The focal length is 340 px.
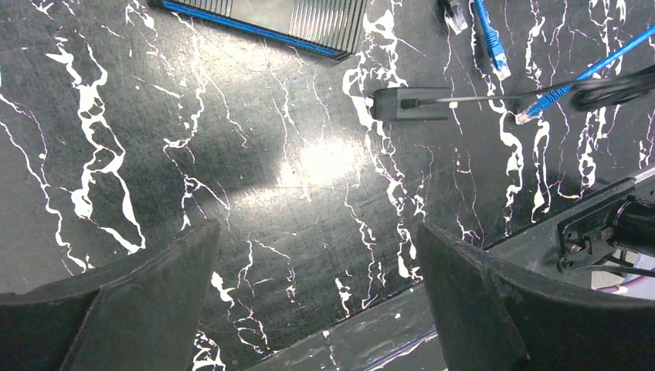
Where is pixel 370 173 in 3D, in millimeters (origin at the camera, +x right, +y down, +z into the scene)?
(43, -13, 294)

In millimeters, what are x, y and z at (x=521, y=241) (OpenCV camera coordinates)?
(227, 60, 375)

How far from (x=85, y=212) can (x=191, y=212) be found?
0.229ft

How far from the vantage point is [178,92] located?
0.232 meters

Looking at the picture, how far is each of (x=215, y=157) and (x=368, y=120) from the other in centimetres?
12.8

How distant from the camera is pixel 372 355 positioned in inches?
13.47

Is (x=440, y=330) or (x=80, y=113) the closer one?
(x=440, y=330)

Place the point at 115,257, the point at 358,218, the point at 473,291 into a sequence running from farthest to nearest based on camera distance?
the point at 358,218, the point at 115,257, the point at 473,291

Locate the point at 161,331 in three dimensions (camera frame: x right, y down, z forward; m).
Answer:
(-0.047, 0.042, 0.098)

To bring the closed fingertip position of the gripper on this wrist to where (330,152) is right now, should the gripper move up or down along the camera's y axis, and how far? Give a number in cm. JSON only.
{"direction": "up", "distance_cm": 4.8}

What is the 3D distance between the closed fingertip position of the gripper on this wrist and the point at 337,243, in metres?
0.153

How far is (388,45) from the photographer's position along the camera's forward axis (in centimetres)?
27.3

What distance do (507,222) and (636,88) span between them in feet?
0.692

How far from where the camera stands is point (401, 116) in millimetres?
271

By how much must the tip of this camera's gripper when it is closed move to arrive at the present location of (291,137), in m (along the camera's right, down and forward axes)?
(-0.021, -0.058, 0.115)

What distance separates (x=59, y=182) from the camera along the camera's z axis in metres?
0.221

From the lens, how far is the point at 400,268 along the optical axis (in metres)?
0.327

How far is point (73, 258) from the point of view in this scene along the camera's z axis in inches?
9.20

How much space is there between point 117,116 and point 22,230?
99mm

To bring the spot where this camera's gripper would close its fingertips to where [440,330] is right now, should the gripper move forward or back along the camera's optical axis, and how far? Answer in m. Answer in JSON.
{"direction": "back", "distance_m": 0.028}

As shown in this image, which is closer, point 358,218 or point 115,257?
point 115,257

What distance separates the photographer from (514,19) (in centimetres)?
30.7

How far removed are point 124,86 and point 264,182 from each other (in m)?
0.116

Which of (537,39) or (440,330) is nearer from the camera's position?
(440,330)

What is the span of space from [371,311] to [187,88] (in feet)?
0.847

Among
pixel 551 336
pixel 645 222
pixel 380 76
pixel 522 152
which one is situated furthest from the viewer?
pixel 645 222

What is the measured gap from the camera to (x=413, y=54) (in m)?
0.282
